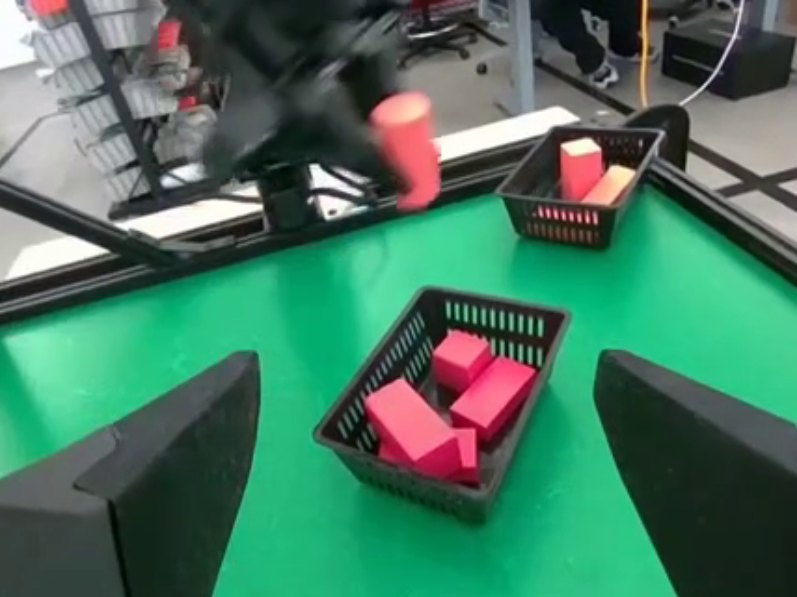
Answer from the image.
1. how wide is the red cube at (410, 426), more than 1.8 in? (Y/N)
N
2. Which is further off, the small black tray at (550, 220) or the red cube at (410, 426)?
the small black tray
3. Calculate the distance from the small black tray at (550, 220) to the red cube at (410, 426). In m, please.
0.266 m
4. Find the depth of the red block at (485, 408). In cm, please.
38.8 cm
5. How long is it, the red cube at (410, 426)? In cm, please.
6.6 cm
